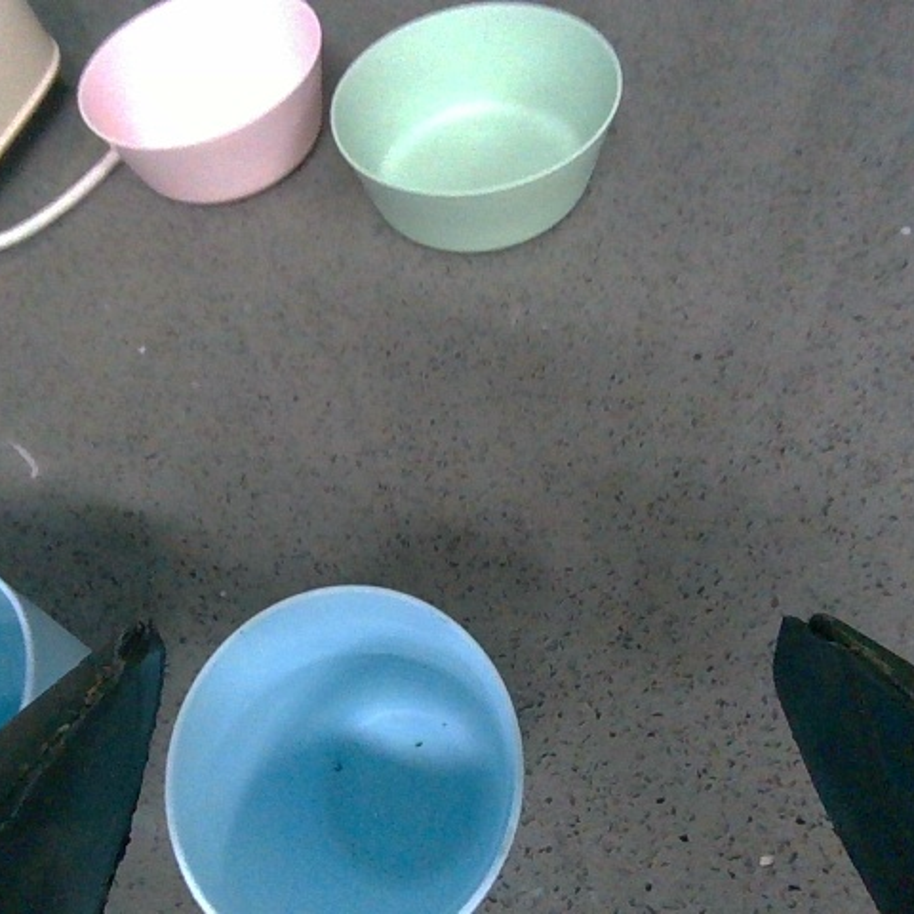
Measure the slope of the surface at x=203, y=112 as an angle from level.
About 25 degrees.
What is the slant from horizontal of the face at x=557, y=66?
About 68 degrees.
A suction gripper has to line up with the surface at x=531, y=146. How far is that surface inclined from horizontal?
About 5 degrees.
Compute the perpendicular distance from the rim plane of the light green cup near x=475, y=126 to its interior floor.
About 41 millimeters.
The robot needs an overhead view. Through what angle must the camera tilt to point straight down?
About 29 degrees.
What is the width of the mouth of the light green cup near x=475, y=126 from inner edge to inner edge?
About 110 millimeters.
